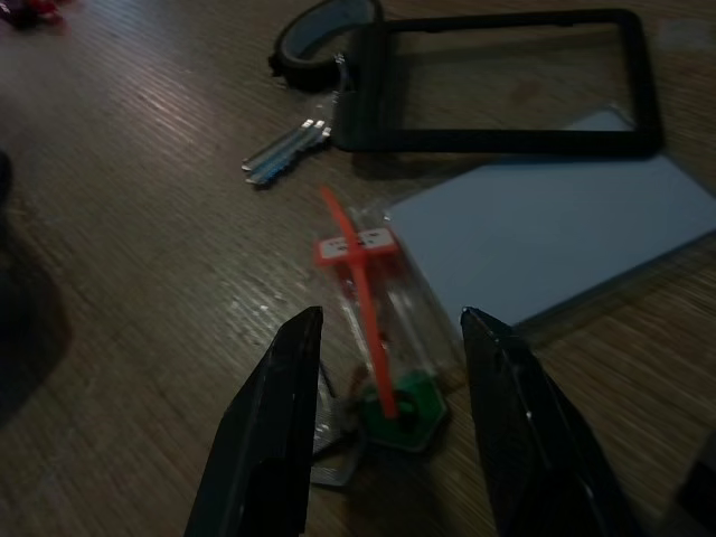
Prompt: So how far away from us is the keys seen at (385, 407) in this picture, in centimeters?
Response: 11.9 cm

Prompt: So how far away from us is the spot at pixel (342, 388) in this picture, in centimeters?
Response: 12.9 cm

Prompt: So how far away from us is the spot at pixel (471, 30) in this picture, in centimeters?
Response: 18.5 cm

Prompt: So how far away from us is the spot at pixel (216, 171) in this picture, in centimeters?
Response: 18.7 cm

